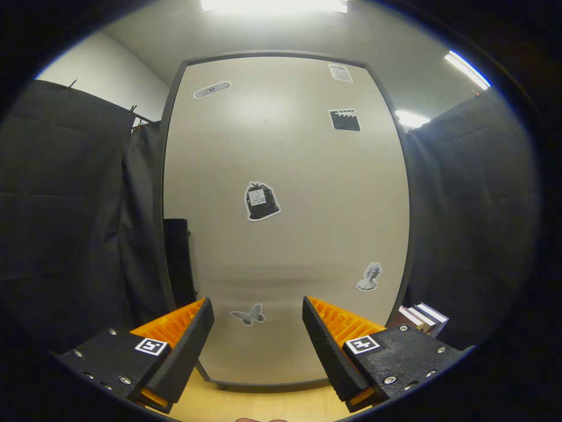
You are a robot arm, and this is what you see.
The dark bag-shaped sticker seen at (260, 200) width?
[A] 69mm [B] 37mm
B

